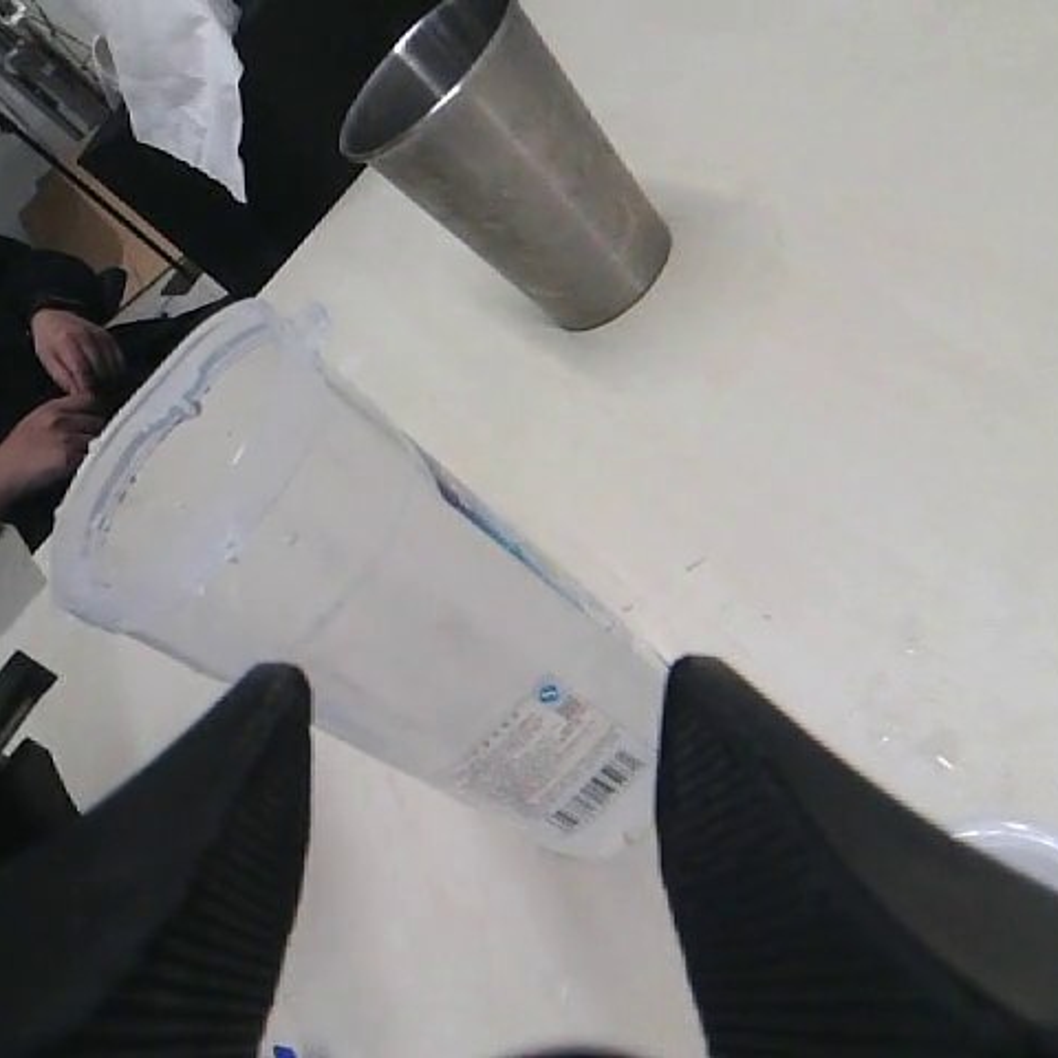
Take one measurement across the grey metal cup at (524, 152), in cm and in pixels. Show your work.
Real span ≈ 13.7 cm
Endpoints: (395, 50), (664, 263)
Span in pixels = sqrt((664 - 395)^2 + (263 - 50)^2) = 343 px
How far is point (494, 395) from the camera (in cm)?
47.7
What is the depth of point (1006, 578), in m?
0.27
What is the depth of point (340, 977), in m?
0.35
